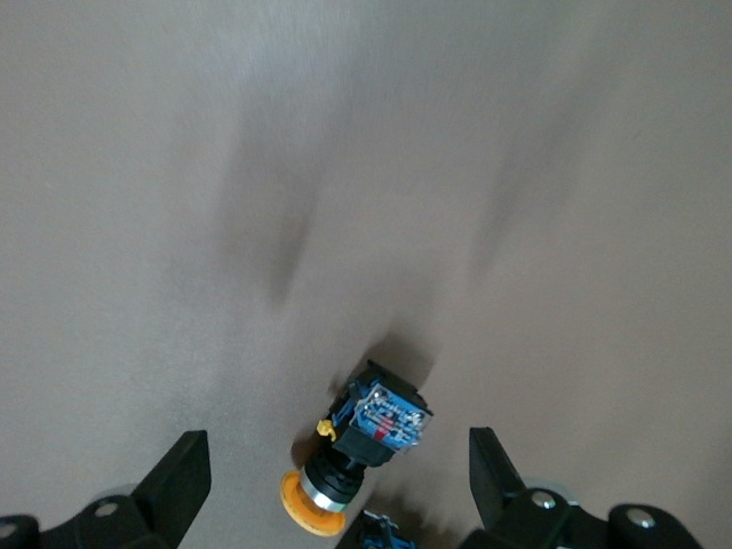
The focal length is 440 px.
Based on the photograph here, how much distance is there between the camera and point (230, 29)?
17.7cm

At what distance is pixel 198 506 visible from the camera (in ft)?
0.457

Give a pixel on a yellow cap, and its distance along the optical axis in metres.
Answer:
[310, 510], 0.204 metres

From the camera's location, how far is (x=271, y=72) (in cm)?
18.3

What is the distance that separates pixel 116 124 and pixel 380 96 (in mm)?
110

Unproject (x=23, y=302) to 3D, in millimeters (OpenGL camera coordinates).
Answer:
(-152, -12, -193)

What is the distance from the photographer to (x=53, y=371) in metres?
0.203

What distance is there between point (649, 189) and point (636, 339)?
8.3 centimetres

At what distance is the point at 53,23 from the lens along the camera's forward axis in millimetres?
168

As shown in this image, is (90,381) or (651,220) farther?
(651,220)

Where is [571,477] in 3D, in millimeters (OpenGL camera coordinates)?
(122, -121, -265)

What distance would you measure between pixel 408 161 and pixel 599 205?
101 millimetres

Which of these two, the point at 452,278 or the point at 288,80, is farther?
the point at 452,278

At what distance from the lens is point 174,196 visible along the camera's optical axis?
19.0cm

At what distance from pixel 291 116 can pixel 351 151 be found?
3.0cm

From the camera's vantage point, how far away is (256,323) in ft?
0.692

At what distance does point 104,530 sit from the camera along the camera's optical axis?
0.315 feet

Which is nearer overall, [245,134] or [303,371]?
[245,134]
